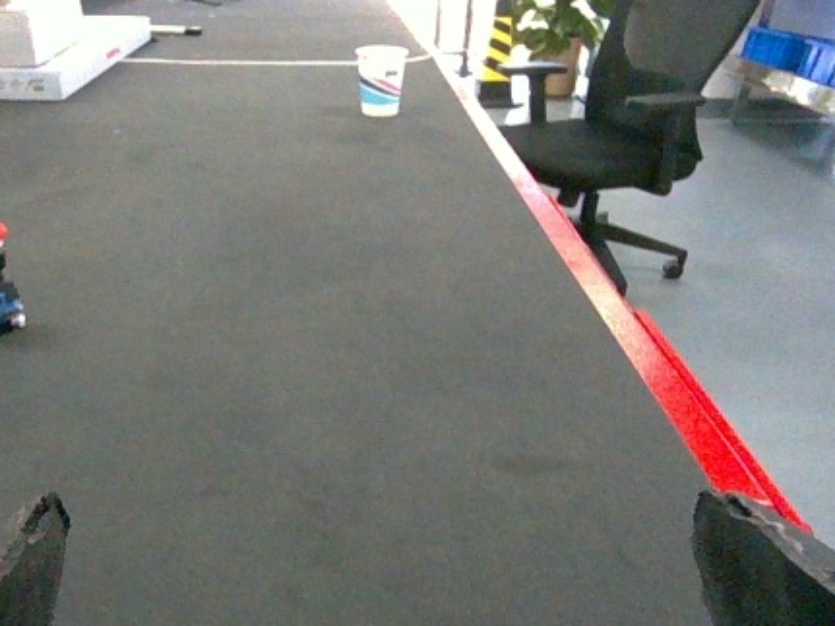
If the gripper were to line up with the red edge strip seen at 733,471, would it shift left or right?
right
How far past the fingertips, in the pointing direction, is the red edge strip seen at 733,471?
roughly 0.286 meters
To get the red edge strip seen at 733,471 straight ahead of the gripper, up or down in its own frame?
down
